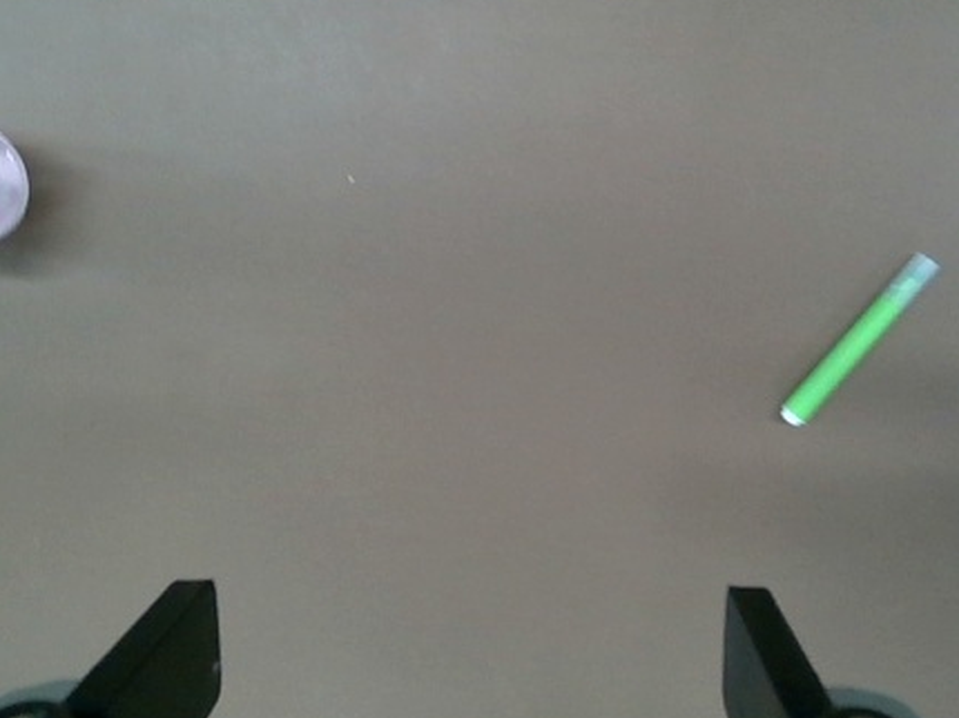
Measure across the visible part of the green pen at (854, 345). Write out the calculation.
Real size ≈ 13.3 cm
Endpoints: (786, 423), (929, 260)
Size in the image = sqrt((929 - 786)^2 + (423 - 260)^2) = 217 px
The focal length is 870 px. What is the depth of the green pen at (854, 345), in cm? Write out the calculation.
Depth = focal length * real size / size in the image = 870 * 13.3 / 217 = 53.3 cm
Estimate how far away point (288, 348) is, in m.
0.592
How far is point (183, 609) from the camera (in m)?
0.136
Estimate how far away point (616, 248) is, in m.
0.554
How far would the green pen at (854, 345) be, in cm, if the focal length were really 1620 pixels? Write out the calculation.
Depth = focal length * real size / size in the image = 1620 * 13.3 / 217 = 99.3 cm
